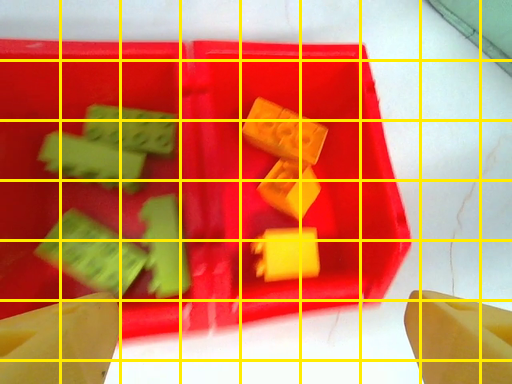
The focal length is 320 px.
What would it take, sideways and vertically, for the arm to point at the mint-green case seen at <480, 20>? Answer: 223 millimetres right, then 92 millimetres up
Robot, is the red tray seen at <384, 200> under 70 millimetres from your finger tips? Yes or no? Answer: no
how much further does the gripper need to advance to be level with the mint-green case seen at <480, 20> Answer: 292 millimetres
